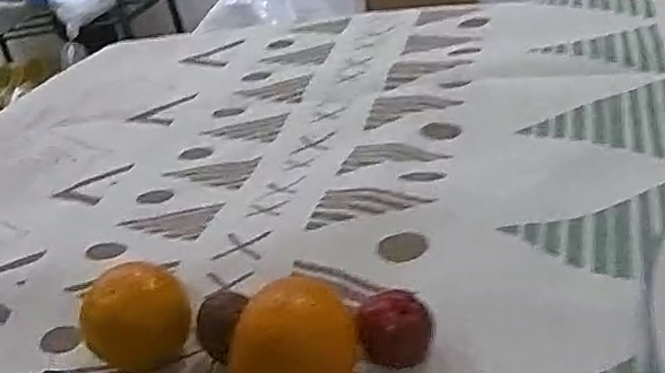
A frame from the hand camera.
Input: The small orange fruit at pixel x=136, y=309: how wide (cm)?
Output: 3.9 cm
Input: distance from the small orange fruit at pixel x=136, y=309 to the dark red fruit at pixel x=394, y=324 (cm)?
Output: 8.8 cm
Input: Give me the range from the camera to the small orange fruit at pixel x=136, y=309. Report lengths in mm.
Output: 283 mm
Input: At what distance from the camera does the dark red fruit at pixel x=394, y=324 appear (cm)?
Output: 25.5 cm
